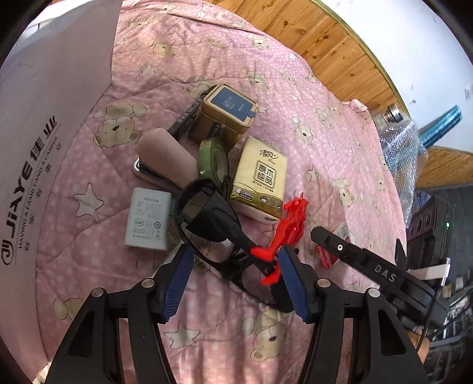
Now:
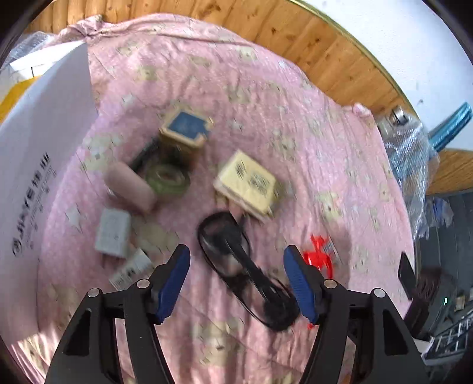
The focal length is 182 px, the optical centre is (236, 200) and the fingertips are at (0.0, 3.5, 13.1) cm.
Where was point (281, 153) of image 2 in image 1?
[302, 139]
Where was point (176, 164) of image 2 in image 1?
[222, 141]
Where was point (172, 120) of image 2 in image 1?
[214, 95]
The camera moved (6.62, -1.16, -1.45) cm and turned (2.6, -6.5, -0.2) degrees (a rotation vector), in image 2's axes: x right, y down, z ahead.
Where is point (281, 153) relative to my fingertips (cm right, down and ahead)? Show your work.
Match in image 1: (302, 139)
Lens distortion: too large to triangulate
Depth: about 27.2 cm
Right of the camera: about 7.0 cm
Down from the camera: about -7.4 cm
From the fingertips = (right, down, depth) - fingertips = (7.0, -7.4, 27.2) - (0.0, 3.5, 13.1) = (7.0, -10.9, 14.1) cm
Would the fingertips close on that exact spot? no
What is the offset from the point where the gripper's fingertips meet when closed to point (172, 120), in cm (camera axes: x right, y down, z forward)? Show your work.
Match in image 1: (214, 95)
Lens distortion: too large to triangulate
Depth: about 16.7 cm
Right of the camera: about -6.6 cm
Down from the camera: about -8.3 cm
From the fingertips = (right, down, depth) - fingertips = (-6.6, -8.3, 16.7) - (0.0, 3.5, 13.1) = (-6.6, -11.8, 3.6) cm
Would the fingertips close on that exact spot? no
